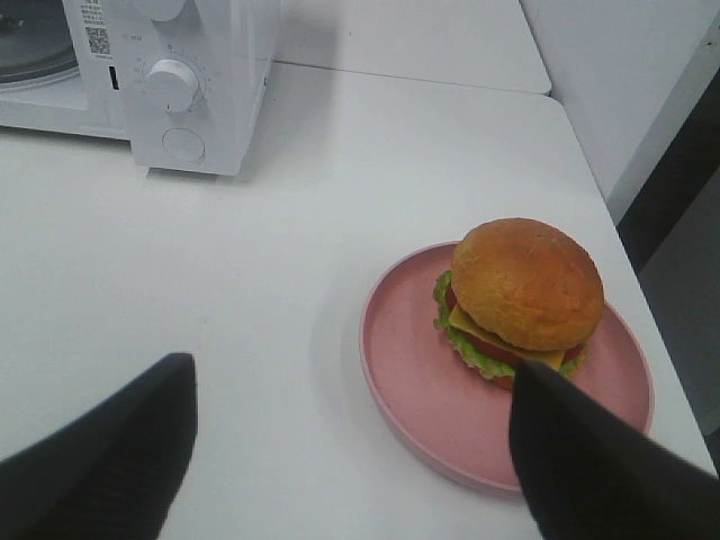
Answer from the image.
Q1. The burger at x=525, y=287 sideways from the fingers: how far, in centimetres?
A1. 10.6 cm to the right

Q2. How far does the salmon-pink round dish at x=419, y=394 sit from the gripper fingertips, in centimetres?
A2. ~26.9 cm

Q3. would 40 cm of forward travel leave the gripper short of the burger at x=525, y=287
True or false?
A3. false

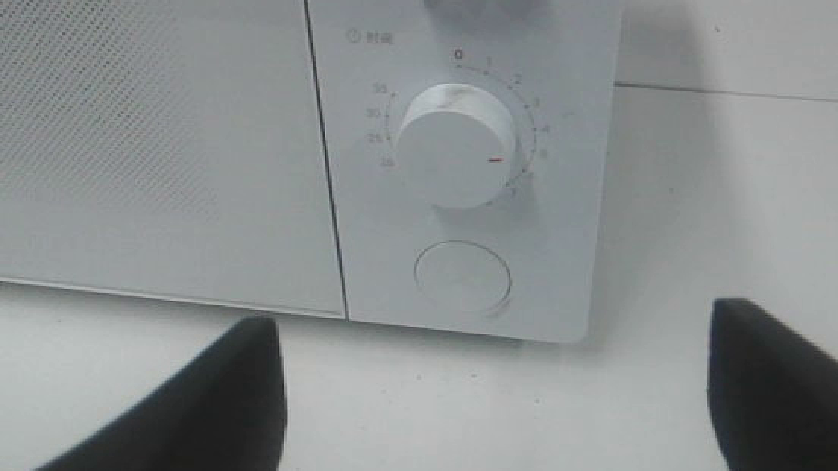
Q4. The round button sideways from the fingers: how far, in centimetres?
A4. 0.5 cm to the left

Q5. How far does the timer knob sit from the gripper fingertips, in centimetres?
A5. ~11.0 cm

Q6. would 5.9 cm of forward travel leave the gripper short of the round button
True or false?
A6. true

